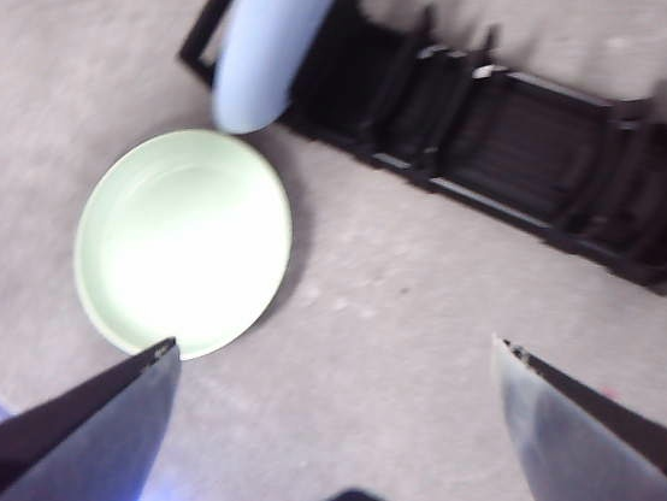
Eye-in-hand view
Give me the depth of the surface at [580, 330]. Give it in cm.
approximately 38.7 cm
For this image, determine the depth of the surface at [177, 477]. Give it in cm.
approximately 44.7 cm
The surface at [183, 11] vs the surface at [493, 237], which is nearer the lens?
the surface at [493, 237]
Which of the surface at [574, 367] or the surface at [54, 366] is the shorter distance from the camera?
the surface at [574, 367]
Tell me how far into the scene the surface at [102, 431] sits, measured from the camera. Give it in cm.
approximately 9.3 cm
